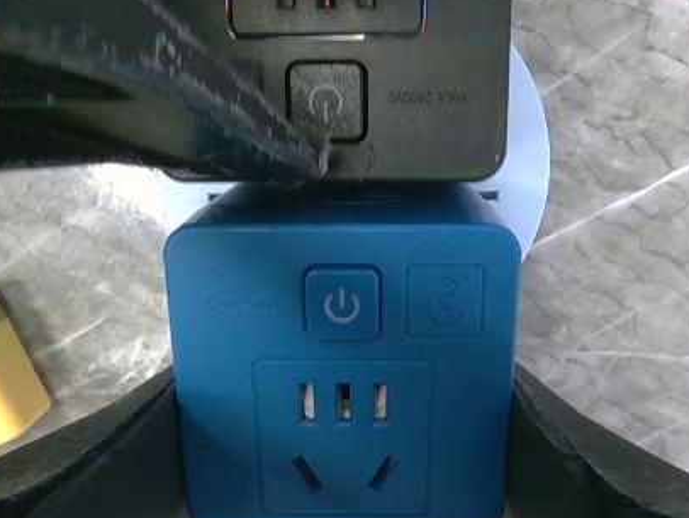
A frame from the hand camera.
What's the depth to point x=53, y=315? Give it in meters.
0.213 m
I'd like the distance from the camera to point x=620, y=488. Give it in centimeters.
7.4 cm
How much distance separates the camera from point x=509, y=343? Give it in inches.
4.4 in
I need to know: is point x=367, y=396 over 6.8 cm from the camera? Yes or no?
yes
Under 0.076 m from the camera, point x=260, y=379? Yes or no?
no
